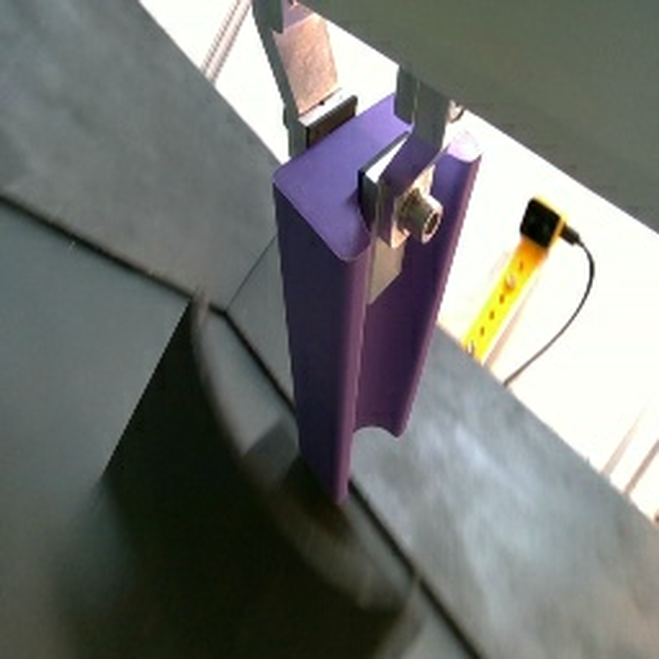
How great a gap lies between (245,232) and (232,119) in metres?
0.11

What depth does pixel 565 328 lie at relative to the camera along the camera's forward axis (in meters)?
0.49

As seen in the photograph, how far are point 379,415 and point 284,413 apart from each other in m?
0.19

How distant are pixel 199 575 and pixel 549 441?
0.37m

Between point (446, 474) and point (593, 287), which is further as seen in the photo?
point (593, 287)

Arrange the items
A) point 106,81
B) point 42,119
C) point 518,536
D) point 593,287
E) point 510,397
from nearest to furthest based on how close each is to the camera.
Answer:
point 42,119, point 518,536, point 106,81, point 510,397, point 593,287

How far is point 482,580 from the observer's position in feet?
1.04

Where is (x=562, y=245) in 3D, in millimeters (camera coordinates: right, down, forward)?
(317, -85, 526)

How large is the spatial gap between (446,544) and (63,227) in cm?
36.6

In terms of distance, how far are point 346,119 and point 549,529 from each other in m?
0.34

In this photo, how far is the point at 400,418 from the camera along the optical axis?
20.9cm

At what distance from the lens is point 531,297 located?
535mm

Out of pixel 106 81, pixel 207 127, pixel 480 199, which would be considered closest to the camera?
pixel 106 81

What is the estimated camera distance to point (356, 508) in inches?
13.75

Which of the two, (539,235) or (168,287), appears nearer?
(168,287)

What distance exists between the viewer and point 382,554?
1.043 feet

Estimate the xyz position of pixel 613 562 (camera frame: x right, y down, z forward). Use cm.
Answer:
(24.3, 14.4, 33.2)

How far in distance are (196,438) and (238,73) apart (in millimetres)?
902

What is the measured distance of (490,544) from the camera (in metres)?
0.33

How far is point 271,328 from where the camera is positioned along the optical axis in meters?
0.46

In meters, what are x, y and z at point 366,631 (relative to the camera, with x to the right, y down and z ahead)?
(0.012, 0.062, 0.110)

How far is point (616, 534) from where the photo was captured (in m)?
0.35
